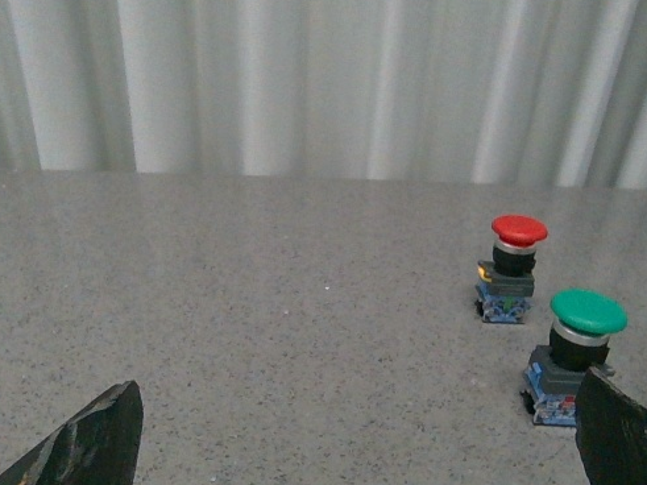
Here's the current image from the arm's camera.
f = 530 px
the red-capped button seen at [517, 229] horizontal side vs hand: right
measured depth of the red-capped button seen at [517, 229] (inches): 14.6
